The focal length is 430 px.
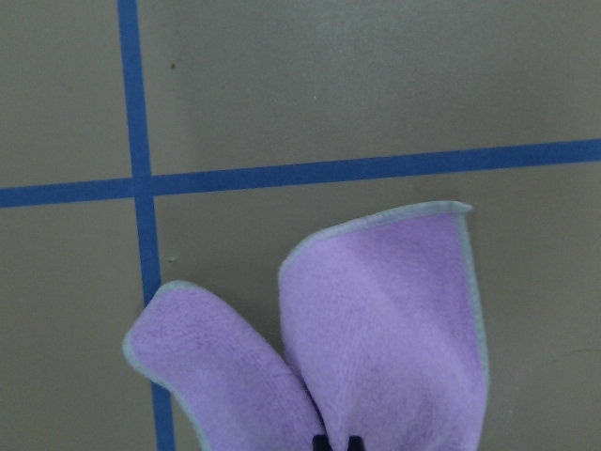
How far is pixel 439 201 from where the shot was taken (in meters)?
0.205

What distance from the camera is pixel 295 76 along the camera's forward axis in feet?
0.679

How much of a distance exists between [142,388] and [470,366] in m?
0.163

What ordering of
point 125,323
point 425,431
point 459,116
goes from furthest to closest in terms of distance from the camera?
point 125,323 > point 459,116 > point 425,431

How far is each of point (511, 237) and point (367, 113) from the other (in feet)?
0.291

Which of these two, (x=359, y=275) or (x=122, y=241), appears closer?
(x=359, y=275)

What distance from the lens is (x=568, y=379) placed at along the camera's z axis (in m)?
0.205

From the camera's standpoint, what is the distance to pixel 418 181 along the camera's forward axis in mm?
205

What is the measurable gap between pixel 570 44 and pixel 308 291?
162 millimetres

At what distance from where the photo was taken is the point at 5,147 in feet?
0.731

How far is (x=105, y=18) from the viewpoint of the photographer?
21.3 cm

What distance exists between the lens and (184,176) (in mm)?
215

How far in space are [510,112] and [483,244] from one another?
0.062 meters

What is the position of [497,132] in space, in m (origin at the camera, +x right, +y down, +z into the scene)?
(0.090, -0.042, 0.200)

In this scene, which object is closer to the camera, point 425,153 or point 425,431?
point 425,431

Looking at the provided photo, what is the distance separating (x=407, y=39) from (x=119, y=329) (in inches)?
7.90

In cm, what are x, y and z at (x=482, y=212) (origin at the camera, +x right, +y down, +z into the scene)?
(8.4, -0.5, 20.3)

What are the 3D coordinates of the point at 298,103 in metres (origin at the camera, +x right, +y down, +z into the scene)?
(-0.002, -0.058, 0.208)

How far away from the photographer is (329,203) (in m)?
0.210

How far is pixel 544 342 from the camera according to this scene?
205 millimetres

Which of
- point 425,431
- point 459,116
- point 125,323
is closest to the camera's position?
point 425,431
